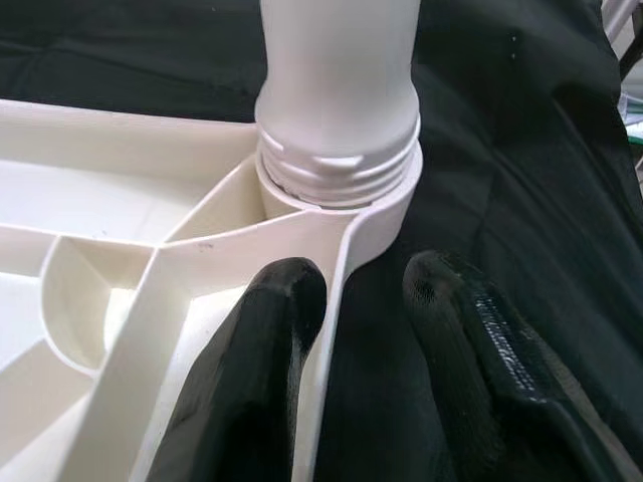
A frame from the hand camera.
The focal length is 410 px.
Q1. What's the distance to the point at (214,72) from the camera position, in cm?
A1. About 25.7 centimetres.

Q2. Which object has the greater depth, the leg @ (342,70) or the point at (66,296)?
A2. The point at (66,296) lies farther out.

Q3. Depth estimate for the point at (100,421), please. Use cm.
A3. Roughly 11.6 centimetres.

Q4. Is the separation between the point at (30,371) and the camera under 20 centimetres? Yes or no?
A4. yes

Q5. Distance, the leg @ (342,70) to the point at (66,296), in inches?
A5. Roughly 4.8 inches in a straight line.

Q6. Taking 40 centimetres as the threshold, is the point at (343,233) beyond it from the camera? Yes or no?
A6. no

